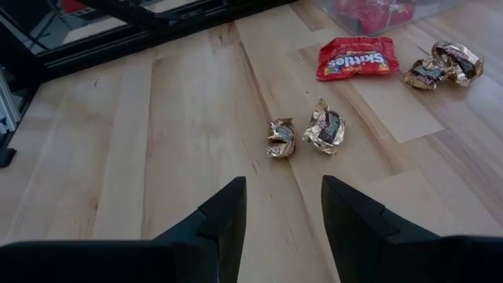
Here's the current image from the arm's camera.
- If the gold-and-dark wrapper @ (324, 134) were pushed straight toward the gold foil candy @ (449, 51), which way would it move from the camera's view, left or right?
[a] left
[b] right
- [b]
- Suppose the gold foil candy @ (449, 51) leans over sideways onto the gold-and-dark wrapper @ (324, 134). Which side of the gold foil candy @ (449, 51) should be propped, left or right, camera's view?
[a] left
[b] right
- [a]
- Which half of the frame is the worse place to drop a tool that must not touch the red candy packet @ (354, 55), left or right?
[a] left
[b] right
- [b]
